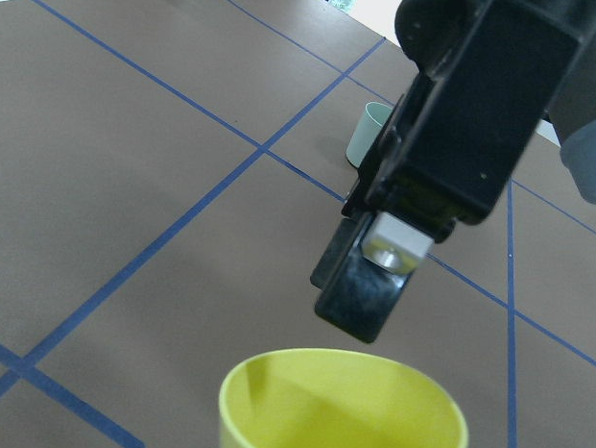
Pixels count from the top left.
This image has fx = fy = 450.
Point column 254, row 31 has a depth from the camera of 880 millimetres.
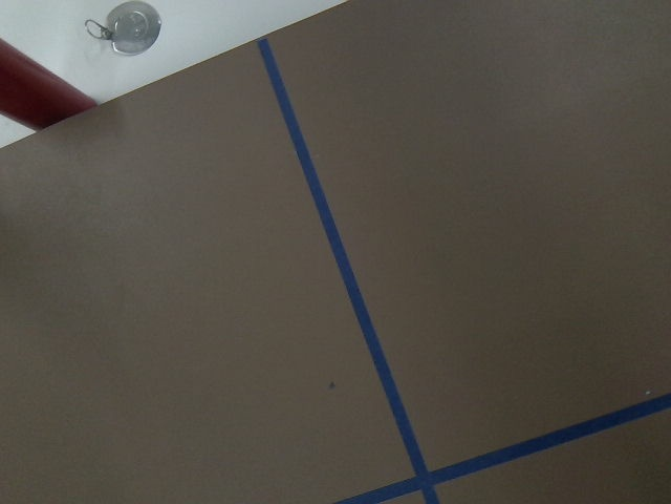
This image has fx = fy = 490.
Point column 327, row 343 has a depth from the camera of 403 millimetres.
